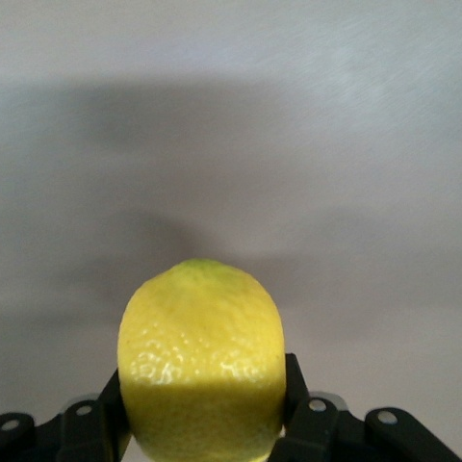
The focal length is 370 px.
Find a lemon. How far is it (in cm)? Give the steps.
Location: (201, 337)
Edge pixels: (117, 360), (284, 360)
Apparent span = 284 − 117 = 167 px
Real span ≈ 5.6 cm
Depth = focal length × real span ÷ apparent span = 370 × 5.6 ÷ 167 = 12.4 cm
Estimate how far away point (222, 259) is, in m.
0.217
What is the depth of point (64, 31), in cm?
17.9
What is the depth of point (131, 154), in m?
0.199
